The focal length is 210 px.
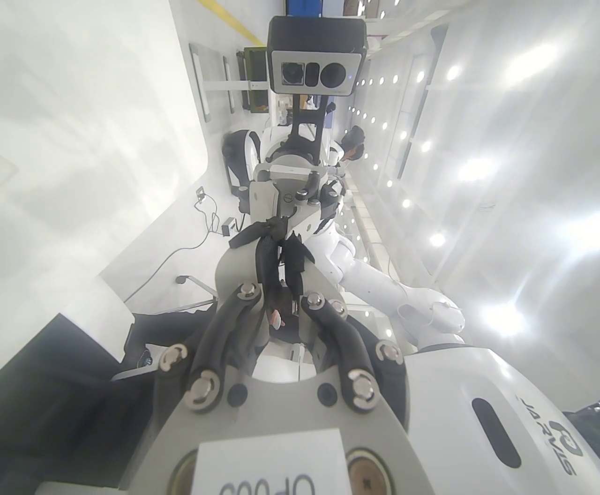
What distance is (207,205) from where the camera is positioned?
1883 mm

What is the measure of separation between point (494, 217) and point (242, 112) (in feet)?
13.82

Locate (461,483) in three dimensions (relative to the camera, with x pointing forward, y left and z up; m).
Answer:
(0.251, -0.208, -0.286)

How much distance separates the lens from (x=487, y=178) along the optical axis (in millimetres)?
3522

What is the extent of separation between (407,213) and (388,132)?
98.72 inches

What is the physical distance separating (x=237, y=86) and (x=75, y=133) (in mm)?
2021

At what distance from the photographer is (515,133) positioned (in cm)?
314.1

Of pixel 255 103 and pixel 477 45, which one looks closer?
pixel 255 103

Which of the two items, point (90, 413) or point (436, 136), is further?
point (436, 136)

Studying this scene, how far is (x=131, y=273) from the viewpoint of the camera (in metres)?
1.11

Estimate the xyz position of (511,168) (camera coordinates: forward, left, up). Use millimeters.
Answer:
(3199, -3412, 1183)

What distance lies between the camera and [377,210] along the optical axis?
6.30 meters

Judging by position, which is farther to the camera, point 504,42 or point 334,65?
point 504,42

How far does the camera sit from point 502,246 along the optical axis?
3319 mm

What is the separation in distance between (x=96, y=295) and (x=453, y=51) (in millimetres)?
6459

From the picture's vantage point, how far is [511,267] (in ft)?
10.52

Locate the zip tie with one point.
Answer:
[276, 320]

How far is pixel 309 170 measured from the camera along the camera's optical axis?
0.649 ft
